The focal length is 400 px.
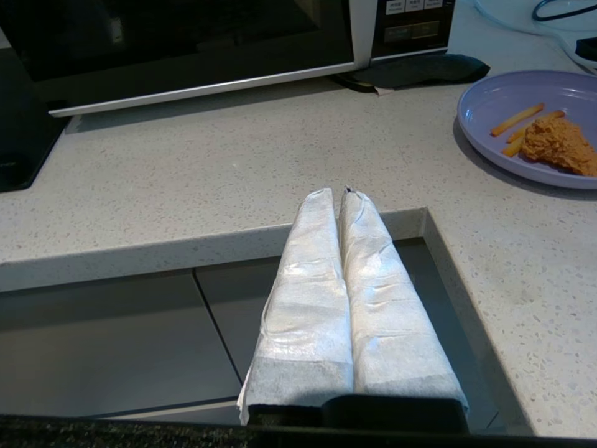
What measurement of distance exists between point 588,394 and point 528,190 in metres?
0.179

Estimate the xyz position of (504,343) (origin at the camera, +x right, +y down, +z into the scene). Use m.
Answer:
(0.130, 0.076, 0.253)

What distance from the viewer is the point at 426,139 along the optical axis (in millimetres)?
414

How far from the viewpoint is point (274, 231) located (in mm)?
346

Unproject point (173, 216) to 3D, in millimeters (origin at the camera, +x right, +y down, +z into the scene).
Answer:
(-115, -6, 363)

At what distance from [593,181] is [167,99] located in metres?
0.435

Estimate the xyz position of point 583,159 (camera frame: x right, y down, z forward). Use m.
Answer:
(0.241, -0.054, 0.338)

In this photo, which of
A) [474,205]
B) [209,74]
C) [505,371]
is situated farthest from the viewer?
[209,74]

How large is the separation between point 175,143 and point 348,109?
204 mm

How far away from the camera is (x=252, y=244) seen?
0.353m

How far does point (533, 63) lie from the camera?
51.8 centimetres

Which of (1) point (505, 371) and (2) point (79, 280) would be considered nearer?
(1) point (505, 371)

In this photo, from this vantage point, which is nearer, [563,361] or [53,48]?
[563,361]

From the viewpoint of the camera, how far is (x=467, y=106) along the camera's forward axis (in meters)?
0.423

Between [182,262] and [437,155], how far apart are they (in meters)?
0.263

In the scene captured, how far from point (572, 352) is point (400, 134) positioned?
0.842 feet

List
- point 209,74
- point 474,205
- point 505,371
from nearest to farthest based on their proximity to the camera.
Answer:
point 505,371
point 474,205
point 209,74

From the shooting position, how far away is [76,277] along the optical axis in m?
0.354

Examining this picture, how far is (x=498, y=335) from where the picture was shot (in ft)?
0.844

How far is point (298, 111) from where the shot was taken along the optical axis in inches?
18.85

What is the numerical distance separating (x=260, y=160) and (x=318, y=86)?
6.61 inches

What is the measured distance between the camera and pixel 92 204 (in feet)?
1.258
